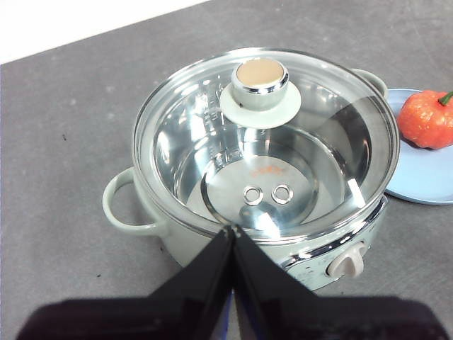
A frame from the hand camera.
Which of the lid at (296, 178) or the knob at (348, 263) would a wiper moving upward from the image's bottom border reach sooner?
The knob.

Does the left side of the frame lie nearer to the blue plate at (422, 180) than the right side does?
No.

Comparing closeness to the camera, which of these claims is a mistake: the knob is nearer or the lid is nearer?
The lid is nearer.

Suppose two grippers wait at opposite side edges of the image. Which one, right or left, has the shorter reach to the knob?
Right.

In OpenGL-style texture coordinates with v = 0 at the bottom of the image, which has the smaller v, the knob or the lid?
The knob.

